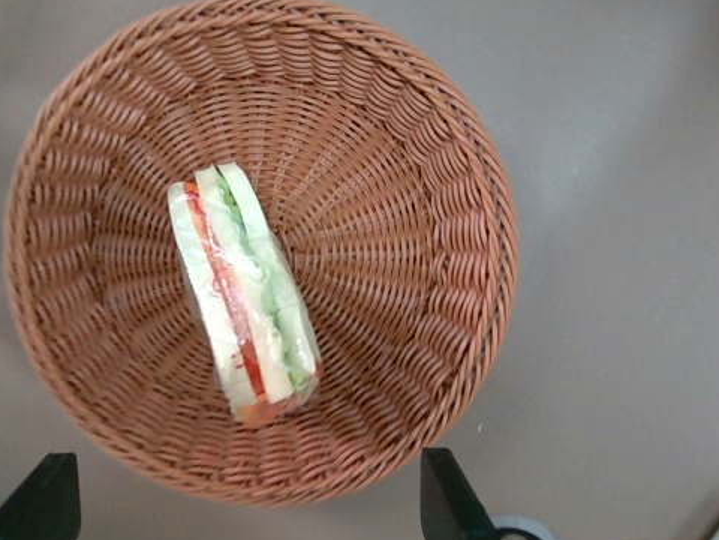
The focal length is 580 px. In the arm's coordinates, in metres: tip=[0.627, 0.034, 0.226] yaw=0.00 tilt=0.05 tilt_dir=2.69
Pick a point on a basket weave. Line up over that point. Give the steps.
Basket weave: at (369, 161)
Where the gripper would land: (274, 317)
Error right in the image ~ 0.055 m
Error up in the image ~ 0.074 m
Image right, in the arm's axes = (cos(yaw), sin(yaw)) = (cos(0.00), sin(0.00)) = (1.000, 0.000)
Image up, in the arm's axes = (-sin(yaw), cos(yaw)) = (0.000, 1.000)
Move = error right * image right + error up * image up = 0.055 * (1.000, 0.000) + 0.074 * (0.000, 1.000) = (0.055, 0.074) m
Goal = tip + move = (0.627, 0.034) + (0.055, 0.074) = (0.682, 0.108) m
Distance to move = sqrt(0.055**2 + 0.074**2) = 0.092 m
Already lined up (within 0.02 m)? 0.092 >= 0.02, so no
